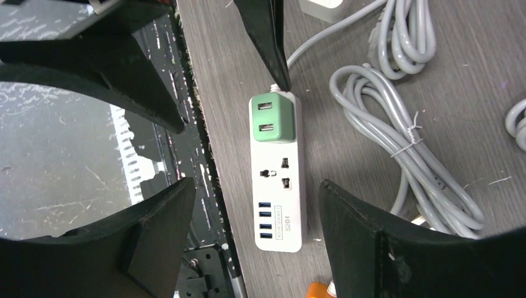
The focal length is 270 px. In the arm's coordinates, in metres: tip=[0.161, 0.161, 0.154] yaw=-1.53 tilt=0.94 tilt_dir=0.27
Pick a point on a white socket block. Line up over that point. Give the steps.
White socket block: pixel (287, 209)
Going straight down, the gripper lands at: (292, 174)
Gap right in the picture ~ -0.005 m
Gap up in the picture ~ -0.034 m
Picture right, in the arm's axes = (cos(yaw), sin(yaw)) = (cos(-1.53), sin(-1.53)) = (0.041, -0.999)
Picture up, in the arm's axes = (-sin(yaw), cos(yaw)) = (0.999, 0.041)
Move = gap right * picture right + gap up * picture up = -0.005 * (0.041, -0.999) + (-0.034) * (0.999, 0.041) = (-0.034, 0.004) m
New position = tip + move = (0.161, 0.161) + (-0.034, 0.004) = (0.127, 0.165) m
Distance to move = sqrt((-0.034)**2 + 0.004**2) = 0.034 m
Lined up before the move (within 0.02 m)? 0.034 >= 0.02, so no
